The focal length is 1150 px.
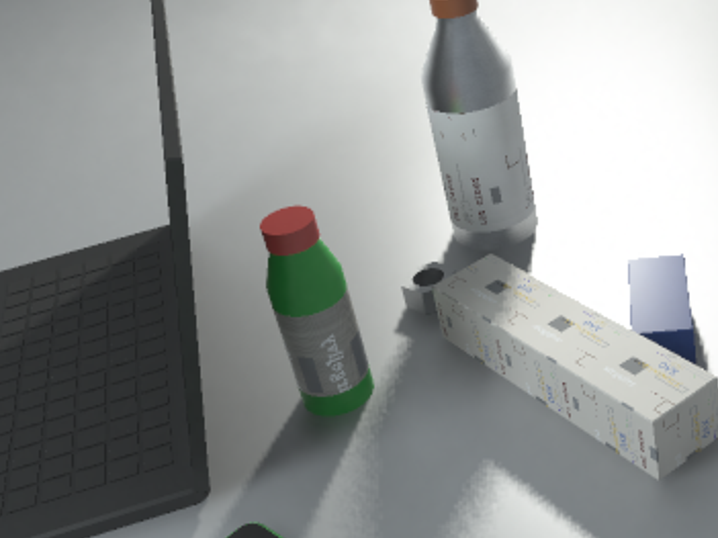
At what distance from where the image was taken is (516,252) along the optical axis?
0.776 meters

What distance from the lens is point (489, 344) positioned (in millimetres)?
661

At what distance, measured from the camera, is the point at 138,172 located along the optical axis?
102.0 cm

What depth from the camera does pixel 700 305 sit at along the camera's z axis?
2.233 ft

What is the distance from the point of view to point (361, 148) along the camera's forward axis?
965 millimetres

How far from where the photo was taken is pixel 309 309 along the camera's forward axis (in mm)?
634

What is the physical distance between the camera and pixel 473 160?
75.0 cm

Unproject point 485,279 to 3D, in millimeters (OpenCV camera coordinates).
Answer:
(76, 6, 686)

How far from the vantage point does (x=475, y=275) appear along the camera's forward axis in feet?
2.271

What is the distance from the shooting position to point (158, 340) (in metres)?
0.760
